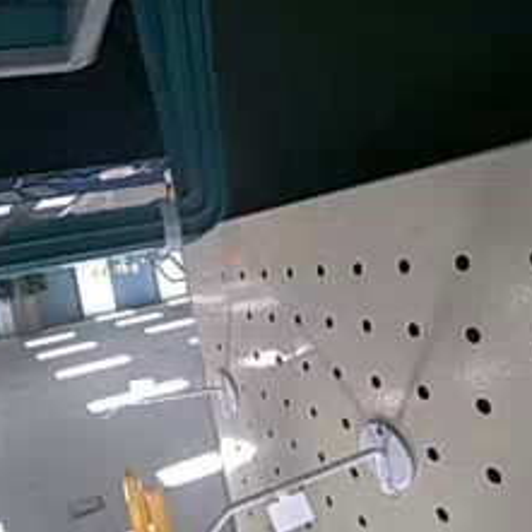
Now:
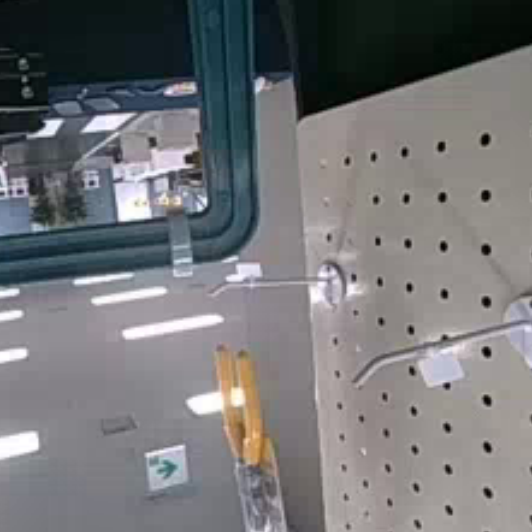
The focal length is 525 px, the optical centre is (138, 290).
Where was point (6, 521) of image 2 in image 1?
out of view
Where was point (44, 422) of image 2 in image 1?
[9, 511]
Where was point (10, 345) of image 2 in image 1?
out of view
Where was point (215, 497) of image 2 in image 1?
out of view
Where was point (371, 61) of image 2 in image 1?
[234, 182]
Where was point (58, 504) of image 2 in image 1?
out of view
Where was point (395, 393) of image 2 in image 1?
hidden
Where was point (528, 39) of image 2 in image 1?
[344, 179]
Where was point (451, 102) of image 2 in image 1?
[290, 233]
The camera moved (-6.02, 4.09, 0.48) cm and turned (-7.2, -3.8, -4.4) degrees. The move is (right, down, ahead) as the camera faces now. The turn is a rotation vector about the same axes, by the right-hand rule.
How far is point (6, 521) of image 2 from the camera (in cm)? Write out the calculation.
Same point in image 1: out of view, so can't triangulate
Depth by eye: about 302.4 cm
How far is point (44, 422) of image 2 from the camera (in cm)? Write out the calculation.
Same point in image 1: (9, 511)
Lens distortion: small
Without the rotation = (9, 511) rotated by (7.2, 3.8, 4.4) degrees = (37, 426)
Shift in x = 37 - 44 = -7 px, too small to triangulate
Depth by eye: about 361.1 cm
